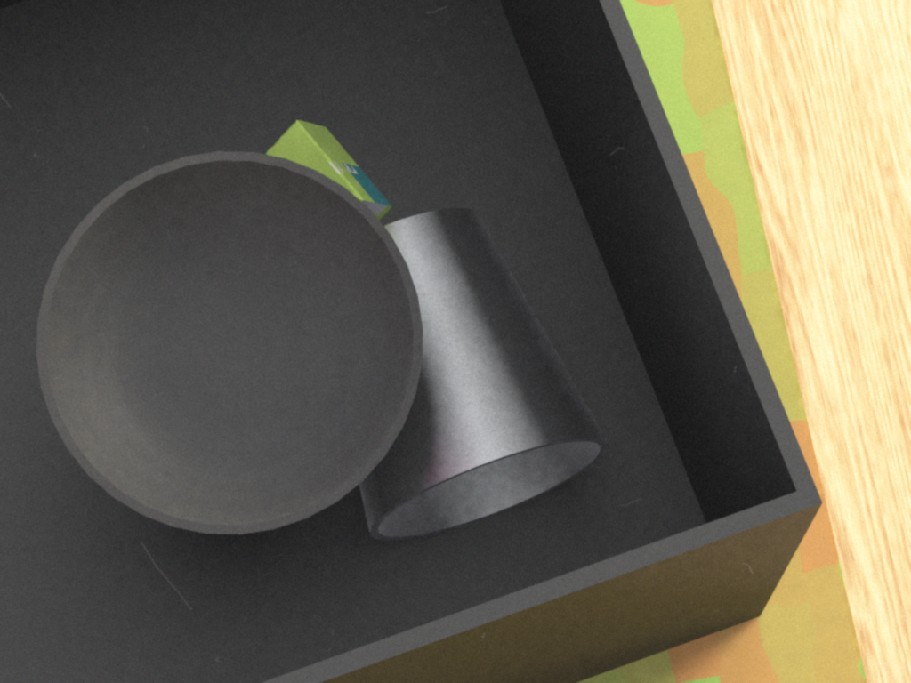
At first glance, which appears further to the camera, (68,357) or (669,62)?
(669,62)

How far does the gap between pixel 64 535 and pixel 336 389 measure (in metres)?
0.124

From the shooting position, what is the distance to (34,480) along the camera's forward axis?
1.372m

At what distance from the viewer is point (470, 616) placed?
1195 mm

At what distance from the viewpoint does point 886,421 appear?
218.7cm

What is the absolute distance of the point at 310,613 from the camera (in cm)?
136.3

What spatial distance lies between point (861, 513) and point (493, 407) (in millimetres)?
899

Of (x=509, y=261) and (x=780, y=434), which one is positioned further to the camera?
(x=509, y=261)

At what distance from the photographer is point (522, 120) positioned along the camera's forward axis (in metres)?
1.413

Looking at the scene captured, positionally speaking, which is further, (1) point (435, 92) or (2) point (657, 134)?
(1) point (435, 92)

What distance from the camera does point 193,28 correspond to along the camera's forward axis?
4.652ft

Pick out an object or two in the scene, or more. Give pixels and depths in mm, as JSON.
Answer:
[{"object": "cup", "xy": [475, 392], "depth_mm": 1302}]

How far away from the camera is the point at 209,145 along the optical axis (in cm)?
140.6

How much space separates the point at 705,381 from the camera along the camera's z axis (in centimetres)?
129.1

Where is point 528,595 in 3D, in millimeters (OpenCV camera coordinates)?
(22, 76, 1197)

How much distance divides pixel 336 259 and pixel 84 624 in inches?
6.27

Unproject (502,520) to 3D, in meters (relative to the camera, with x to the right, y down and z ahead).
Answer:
(0.016, 0.061, 1.374)

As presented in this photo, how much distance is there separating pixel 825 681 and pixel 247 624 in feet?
0.646
